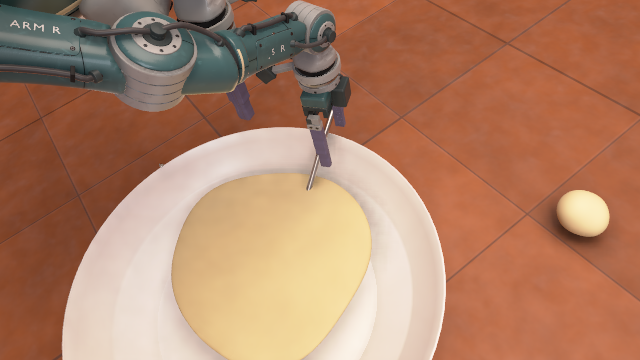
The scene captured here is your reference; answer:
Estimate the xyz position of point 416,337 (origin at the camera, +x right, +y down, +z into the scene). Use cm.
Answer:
(14.3, 23.3, 68.4)

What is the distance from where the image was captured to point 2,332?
34.97 inches

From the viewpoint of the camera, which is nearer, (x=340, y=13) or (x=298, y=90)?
(x=298, y=90)

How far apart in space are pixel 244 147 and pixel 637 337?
29.31 inches

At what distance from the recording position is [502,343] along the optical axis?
0.729 meters

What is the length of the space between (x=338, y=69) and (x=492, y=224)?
425 mm

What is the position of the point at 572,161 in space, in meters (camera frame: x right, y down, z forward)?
(0.491, -0.036, 0.898)

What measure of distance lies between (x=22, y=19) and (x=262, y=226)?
496 millimetres

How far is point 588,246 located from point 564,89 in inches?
15.04

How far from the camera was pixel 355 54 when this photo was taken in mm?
1186

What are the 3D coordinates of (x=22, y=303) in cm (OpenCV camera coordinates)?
(-59.2, 24.6, 91.9)

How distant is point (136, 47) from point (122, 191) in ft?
2.261

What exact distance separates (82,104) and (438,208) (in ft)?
3.217

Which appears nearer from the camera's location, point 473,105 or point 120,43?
point 120,43

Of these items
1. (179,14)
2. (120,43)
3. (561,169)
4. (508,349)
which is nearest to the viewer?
(120,43)

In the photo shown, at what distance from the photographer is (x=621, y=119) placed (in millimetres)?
936

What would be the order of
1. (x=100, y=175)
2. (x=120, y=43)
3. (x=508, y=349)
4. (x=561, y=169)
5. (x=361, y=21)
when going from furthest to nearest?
(x=361, y=21) → (x=100, y=175) → (x=561, y=169) → (x=508, y=349) → (x=120, y=43)

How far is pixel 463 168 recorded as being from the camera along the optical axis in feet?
3.054

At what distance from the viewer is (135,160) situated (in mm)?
1097

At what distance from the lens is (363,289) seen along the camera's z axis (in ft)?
2.657

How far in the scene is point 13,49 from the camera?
15.63 inches

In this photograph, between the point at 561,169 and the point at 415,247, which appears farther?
the point at 561,169

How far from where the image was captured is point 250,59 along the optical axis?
0.524 meters
